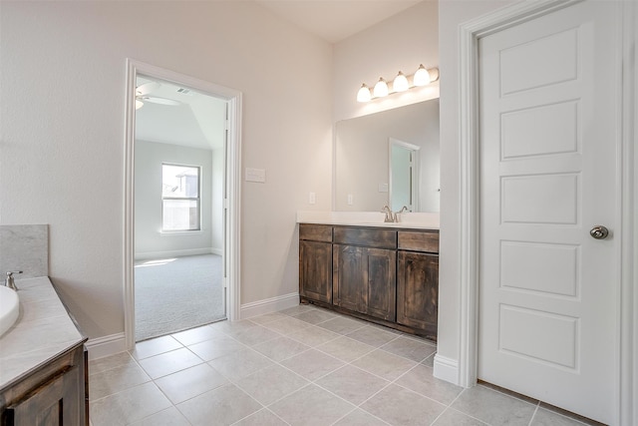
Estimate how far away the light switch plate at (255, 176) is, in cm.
295.9
